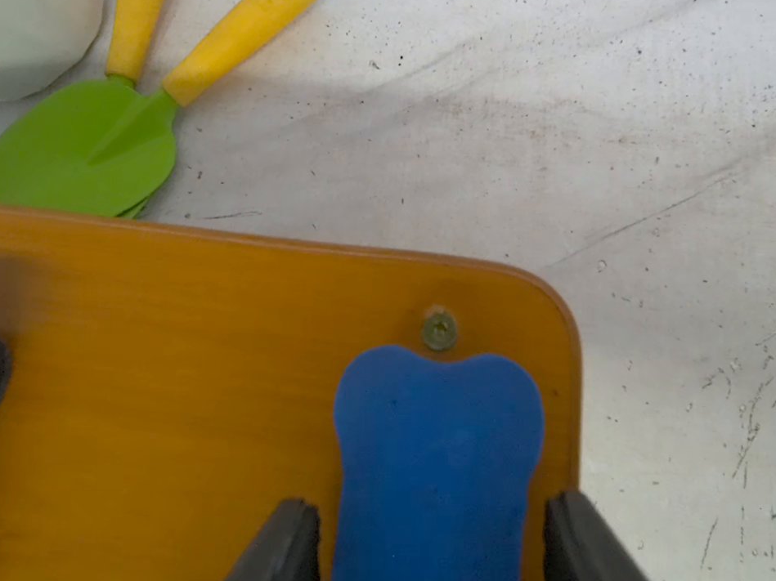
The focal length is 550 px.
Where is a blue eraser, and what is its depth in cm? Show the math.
Position in the image: (456, 531)
Endpoints: (337, 528), (522, 541)
Size in pixels = √((522 - 337)² + (541 - 528)²) = 185 px
True size ≈ 3.0 cm
Depth = focal length · true size / size in pixels = 550 · 3.0 / 185 = 8.9 cm
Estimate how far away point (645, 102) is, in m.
0.30
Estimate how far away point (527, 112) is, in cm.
30.4
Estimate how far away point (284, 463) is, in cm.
11.2
